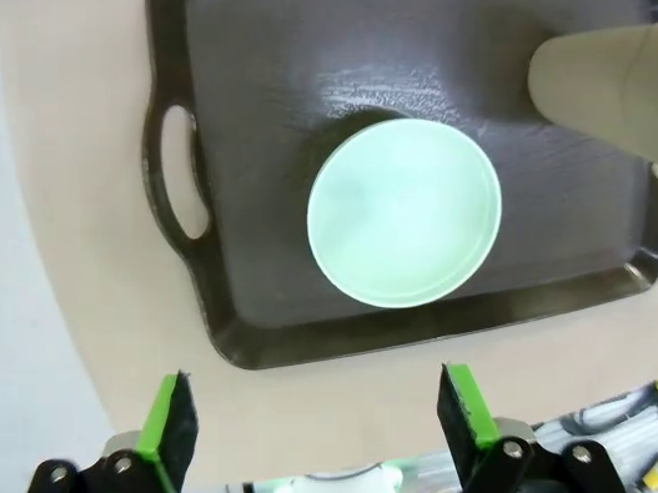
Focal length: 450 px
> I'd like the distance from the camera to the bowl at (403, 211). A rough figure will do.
28 centimetres.
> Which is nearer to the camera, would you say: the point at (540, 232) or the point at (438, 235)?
The point at (438, 235).
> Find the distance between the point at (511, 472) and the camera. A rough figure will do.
9 centimetres.
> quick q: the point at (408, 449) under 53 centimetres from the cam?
Yes.
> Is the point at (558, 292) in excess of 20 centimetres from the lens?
Yes.
